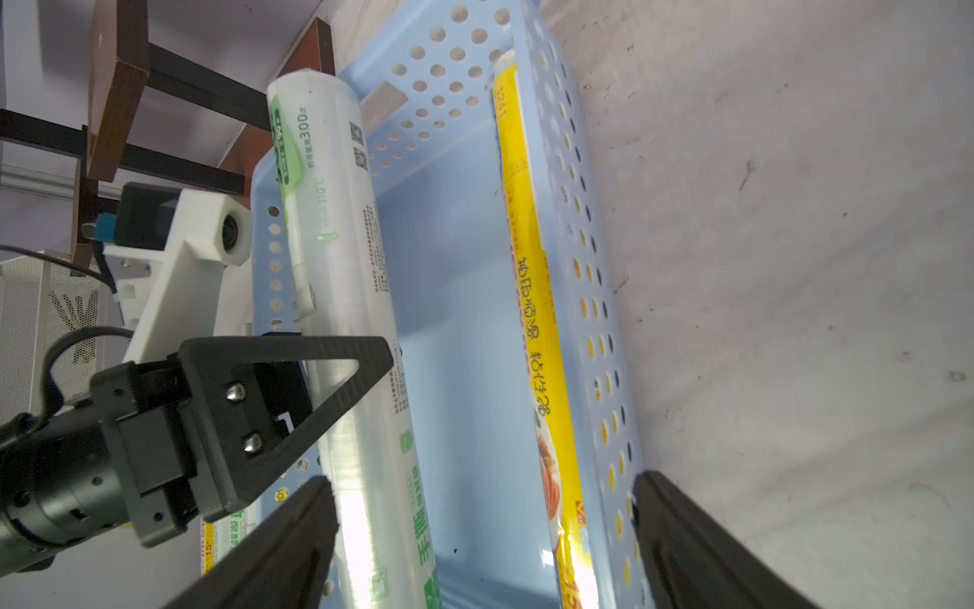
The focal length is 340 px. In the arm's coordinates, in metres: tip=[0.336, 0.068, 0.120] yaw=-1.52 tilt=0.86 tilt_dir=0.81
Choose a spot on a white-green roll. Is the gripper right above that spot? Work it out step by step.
White-green roll: pixel (383, 548)
Spot straight below the gripper: (577, 442)
Gap right in the image ~ -0.083 m
Gap up in the image ~ -0.053 m
Image right, in the arm's axes = (cos(yaw), sin(yaw)) = (cos(-1.52), sin(-1.52)) = (0.051, -0.999)
Image up, in the arm's axes = (-sin(yaw), cos(yaw)) = (0.999, 0.051)
Move = gap right * image right + gap up * image up = -0.083 * (0.051, -0.999) + (-0.053) * (0.999, 0.051) = (-0.057, 0.080) m
Target = tip + move = (0.336, 0.068) + (-0.057, 0.080) = (0.279, 0.148) m
Length of the move = sqrt((-0.057)**2 + 0.080**2) = 0.098 m
Lined up (within 0.02 m)? 0.098 >= 0.02, so no
